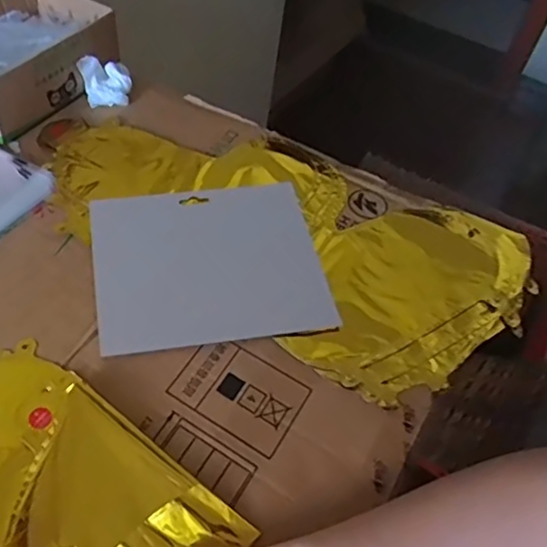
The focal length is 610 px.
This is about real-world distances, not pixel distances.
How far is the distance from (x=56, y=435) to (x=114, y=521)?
0.068 metres

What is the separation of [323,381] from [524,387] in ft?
1.382

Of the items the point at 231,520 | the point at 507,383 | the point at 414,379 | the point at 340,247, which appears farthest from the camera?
the point at 507,383

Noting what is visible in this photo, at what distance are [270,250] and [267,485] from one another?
20.2 centimetres

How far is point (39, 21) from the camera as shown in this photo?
0.671m

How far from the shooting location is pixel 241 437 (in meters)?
0.438

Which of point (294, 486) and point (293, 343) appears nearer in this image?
point (294, 486)

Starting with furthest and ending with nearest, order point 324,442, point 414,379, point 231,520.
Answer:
point 414,379, point 324,442, point 231,520

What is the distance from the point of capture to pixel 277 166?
0.612 m

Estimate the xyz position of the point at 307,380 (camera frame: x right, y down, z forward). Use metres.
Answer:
(0.025, 0.082, 0.473)

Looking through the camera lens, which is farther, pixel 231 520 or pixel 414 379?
pixel 414 379

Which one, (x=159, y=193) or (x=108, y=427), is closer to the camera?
(x=108, y=427)

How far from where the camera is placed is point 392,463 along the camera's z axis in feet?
1.465

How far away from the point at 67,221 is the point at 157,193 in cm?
9.1

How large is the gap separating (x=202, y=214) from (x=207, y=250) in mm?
39

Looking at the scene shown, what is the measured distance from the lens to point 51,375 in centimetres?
43.7

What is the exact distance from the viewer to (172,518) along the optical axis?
1.271 feet

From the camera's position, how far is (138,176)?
588 mm

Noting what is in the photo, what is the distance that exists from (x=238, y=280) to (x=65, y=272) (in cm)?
14.8

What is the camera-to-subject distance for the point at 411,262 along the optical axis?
0.563 meters

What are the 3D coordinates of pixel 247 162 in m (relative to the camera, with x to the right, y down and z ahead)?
(-0.026, -0.108, 0.590)

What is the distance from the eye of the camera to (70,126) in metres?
0.613

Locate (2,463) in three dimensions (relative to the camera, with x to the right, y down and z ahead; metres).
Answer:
(-0.180, 0.126, 0.387)
